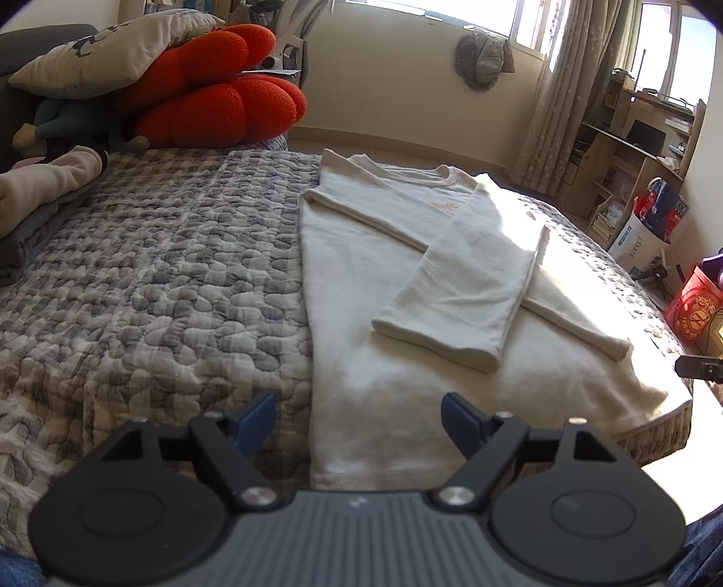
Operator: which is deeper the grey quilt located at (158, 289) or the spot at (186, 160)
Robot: The spot at (186, 160)
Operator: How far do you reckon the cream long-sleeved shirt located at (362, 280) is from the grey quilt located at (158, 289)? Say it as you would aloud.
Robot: Fifteen centimetres
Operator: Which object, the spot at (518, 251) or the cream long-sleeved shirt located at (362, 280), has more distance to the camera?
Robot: The spot at (518, 251)
